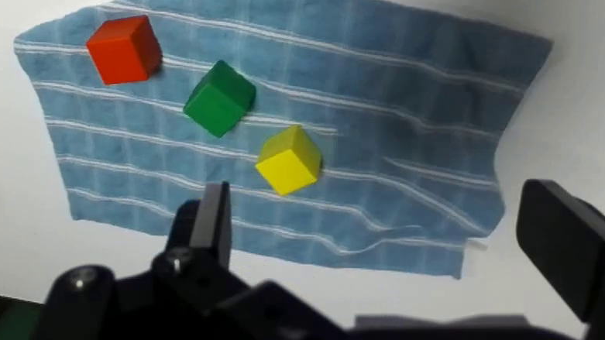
Accounting for perspective, the smaller of the blue cloth seen at <401, 80> and the yellow block seen at <287, 163> is the yellow block.
Which way the blue cloth seen at <401, 80> moves to reach the red block seen at <122, 45>, left or right in the image: left.
If the yellow block seen at <287, 163> were picked up and set down at the red block seen at <122, 45>, it would have traveled across the image to the left.
The blue cloth seen at <401, 80>, as compared with the green block seen at <222, 97>, is found further to the right in the image.
In image terms, the vertical direction the yellow block seen at <287, 163> must move to reach the red block seen at <122, 45> is up.
Toward the red block seen at <122, 45>, the green block seen at <222, 97> must move in the image in this vertical direction: up.
Toward the yellow block seen at <287, 163>, the blue cloth seen at <401, 80> must move in the image in this vertical direction: down.
